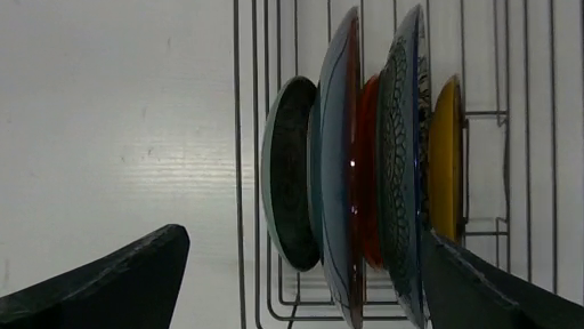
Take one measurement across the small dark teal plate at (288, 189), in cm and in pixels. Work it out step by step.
Actual size ≈ 12.9 cm
Edges: (288, 80), (290, 266)
Size in pixels = sqrt((290 - 288)^2 + (266 - 80)^2) = 186 px
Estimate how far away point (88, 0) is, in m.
0.430
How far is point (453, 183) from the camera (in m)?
0.289
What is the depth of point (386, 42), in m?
0.423
